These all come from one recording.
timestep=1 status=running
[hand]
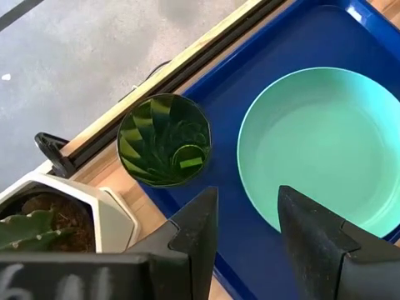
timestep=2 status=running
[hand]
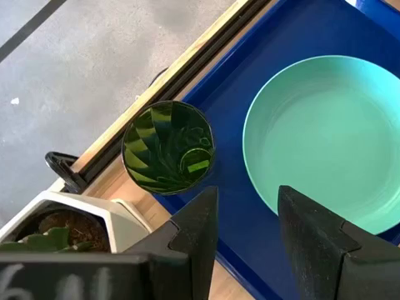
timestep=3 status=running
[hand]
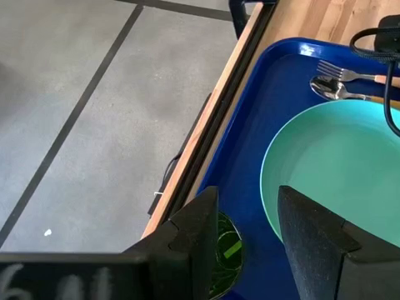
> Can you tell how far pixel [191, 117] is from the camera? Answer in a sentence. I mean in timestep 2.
From the look of it, pixel [191, 117] is 27.5 centimeters from the camera.
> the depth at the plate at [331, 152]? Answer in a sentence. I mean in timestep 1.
Relative to the camera, the plate at [331, 152] sits at a depth of 38.8 centimeters.
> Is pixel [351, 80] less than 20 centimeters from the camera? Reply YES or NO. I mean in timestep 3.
NO.
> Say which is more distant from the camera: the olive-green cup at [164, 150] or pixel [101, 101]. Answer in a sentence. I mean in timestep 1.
Between the olive-green cup at [164, 150] and pixel [101, 101], the more distant from the lens is pixel [101, 101].
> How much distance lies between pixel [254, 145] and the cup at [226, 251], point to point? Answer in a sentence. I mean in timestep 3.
Going straight from pixel [254, 145] to the cup at [226, 251] covers 23.6 centimeters.
